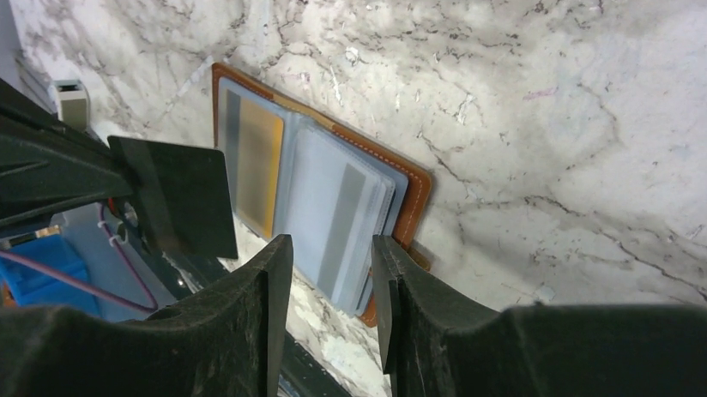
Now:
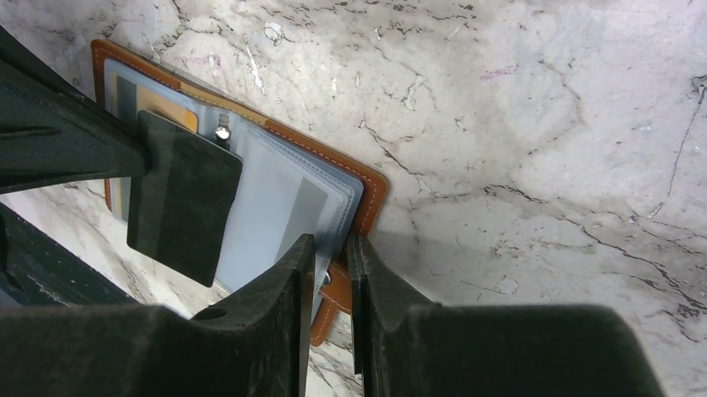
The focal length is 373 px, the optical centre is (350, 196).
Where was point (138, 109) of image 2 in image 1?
[240, 116]
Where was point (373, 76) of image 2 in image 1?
[431, 94]
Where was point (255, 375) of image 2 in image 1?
on the gripper
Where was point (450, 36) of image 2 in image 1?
[497, 61]
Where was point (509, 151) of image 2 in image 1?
[548, 165]
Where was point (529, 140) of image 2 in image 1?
[568, 156]
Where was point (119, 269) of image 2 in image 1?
hidden
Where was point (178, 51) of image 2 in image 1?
[278, 69]
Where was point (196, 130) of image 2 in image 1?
[282, 132]
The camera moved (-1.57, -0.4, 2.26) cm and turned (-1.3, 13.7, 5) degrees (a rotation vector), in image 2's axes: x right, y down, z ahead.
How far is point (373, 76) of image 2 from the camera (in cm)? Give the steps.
Match in image 1: (431, 94)
Lens distortion: small
Without the rotation = (431, 94) rotated by (1.3, -13.7, -5) degrees = (332, 84)
Shift in x = 332 - 373 = -41 px
Pixels from centre = 332 - 350 = -18 px
Depth = (focal length × move right - pixels from centre × move ahead) / shift = (373 × (-1.57) - (-18) × 2.26) / (-41) = (-585.61 - (-40.68)) / (-41) = -544.93 / (-41) = 13.3 cm
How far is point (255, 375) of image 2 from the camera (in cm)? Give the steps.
Match in image 1: it moves with the camera, so can't triangulate
Depth ≈ 5.6 cm
